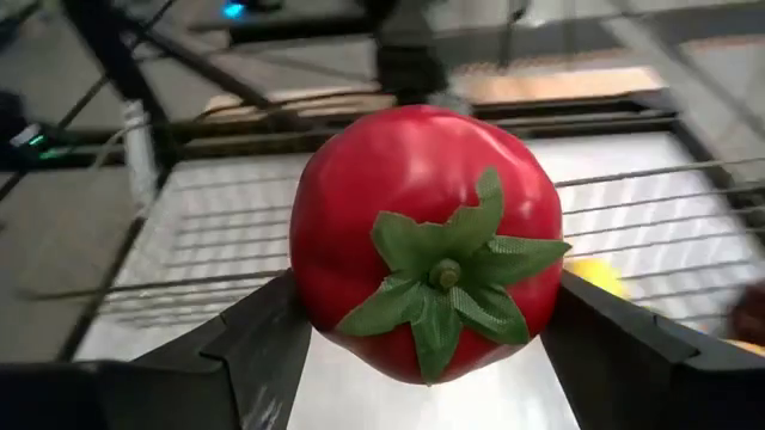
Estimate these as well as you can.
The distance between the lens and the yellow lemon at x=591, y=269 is 14 inches.
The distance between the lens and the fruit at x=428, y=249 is 3 inches.
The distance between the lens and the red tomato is 3 inches.
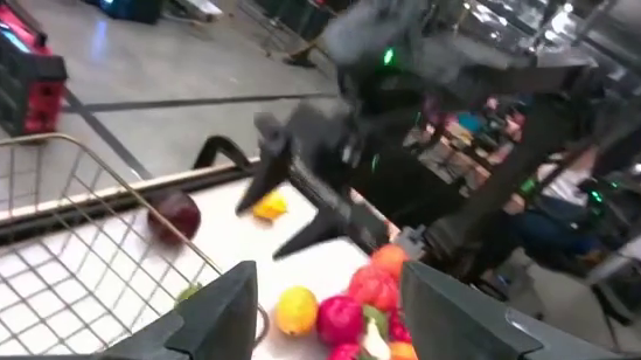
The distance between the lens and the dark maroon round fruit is 19 inches.
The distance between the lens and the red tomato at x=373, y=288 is 23 inches.
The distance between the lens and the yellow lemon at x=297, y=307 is 19 inches.
